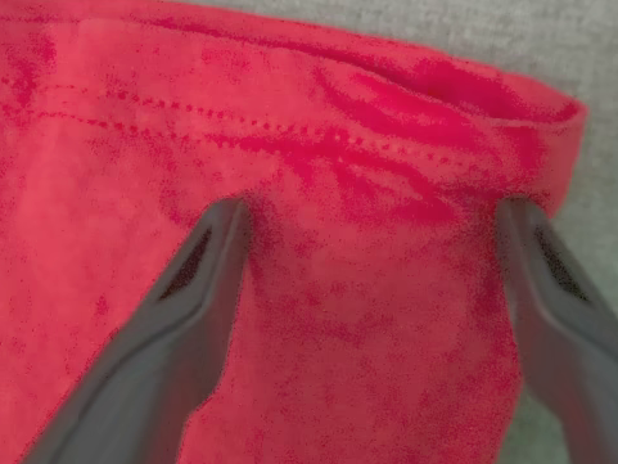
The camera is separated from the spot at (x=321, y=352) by 11.6 cm.
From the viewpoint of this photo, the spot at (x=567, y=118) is 10.9 cm away.
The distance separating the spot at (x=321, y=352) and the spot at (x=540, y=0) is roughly 7.9 cm.
